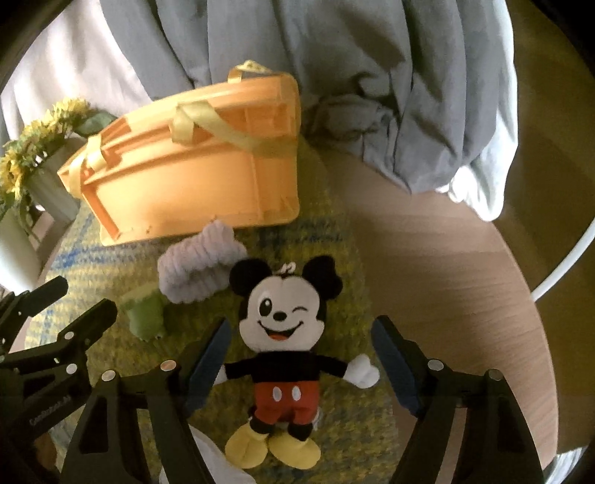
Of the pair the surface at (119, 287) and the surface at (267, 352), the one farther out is the surface at (119, 287).
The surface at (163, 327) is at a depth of 172 mm.
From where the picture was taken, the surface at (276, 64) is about 285 mm away.
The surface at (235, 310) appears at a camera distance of 197 mm.
